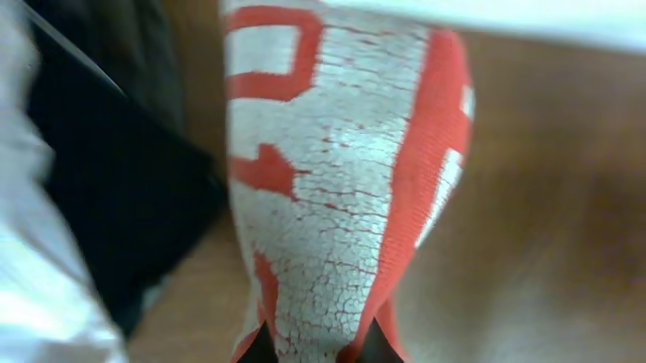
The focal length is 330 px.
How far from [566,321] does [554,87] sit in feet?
0.839

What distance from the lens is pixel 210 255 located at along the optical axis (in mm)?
252

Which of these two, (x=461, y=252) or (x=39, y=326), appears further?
(x=461, y=252)

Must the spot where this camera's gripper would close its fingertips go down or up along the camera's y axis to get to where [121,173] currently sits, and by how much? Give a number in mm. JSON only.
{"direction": "up", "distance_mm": 38}

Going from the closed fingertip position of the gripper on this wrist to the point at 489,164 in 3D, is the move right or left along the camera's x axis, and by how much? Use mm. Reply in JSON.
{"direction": "right", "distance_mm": 168}

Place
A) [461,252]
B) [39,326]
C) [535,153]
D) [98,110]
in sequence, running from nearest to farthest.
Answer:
1. [39,326]
2. [98,110]
3. [461,252]
4. [535,153]

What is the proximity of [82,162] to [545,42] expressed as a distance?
1.464ft

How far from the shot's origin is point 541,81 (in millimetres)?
359

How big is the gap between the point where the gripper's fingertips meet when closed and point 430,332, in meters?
0.250

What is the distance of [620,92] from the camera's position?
39.3cm

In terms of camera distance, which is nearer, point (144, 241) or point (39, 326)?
point (39, 326)

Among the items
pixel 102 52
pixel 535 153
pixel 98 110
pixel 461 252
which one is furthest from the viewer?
pixel 535 153

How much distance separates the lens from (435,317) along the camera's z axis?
303mm

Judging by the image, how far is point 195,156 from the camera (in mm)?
189

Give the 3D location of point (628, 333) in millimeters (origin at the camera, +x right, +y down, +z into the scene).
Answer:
(345, 171, 369)

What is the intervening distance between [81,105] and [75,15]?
0.066m

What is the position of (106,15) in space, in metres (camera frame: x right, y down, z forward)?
(-0.138, -0.106, 0.205)

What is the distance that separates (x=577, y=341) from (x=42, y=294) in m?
0.462

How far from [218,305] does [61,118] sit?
162mm

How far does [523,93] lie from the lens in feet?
1.149

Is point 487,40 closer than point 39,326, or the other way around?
point 39,326

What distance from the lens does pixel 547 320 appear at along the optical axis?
0.339 metres

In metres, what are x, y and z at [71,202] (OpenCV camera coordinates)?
(-0.125, 0.010, 0.159)

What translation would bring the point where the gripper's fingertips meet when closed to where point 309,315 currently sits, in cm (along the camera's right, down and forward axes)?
(-0.2, -0.6, -2.7)

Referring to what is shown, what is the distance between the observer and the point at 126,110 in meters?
0.177

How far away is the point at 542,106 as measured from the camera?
0.357 meters

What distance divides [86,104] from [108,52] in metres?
0.050
